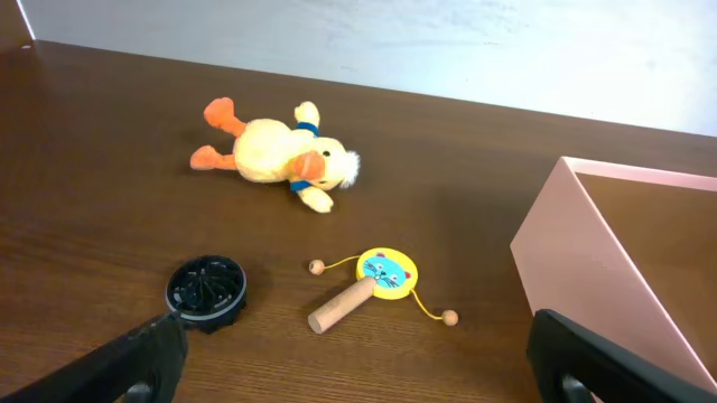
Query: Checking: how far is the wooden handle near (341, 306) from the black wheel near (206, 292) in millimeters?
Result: About 90mm
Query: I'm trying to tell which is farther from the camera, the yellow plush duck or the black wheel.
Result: The yellow plush duck
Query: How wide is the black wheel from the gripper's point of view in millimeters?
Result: About 51mm
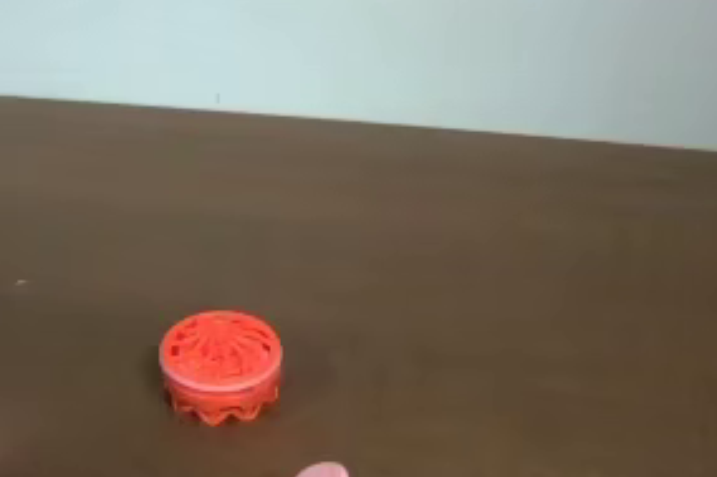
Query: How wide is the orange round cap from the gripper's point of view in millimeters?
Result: About 50mm
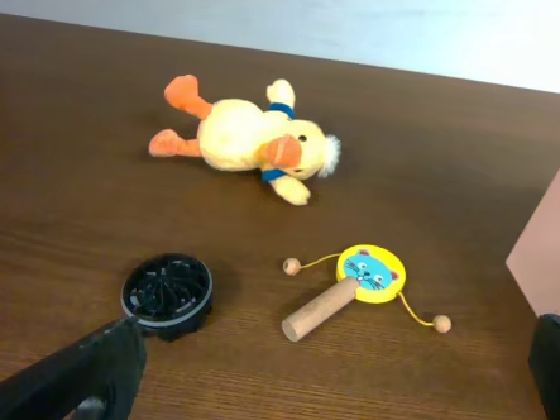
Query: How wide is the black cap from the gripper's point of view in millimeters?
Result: About 53mm
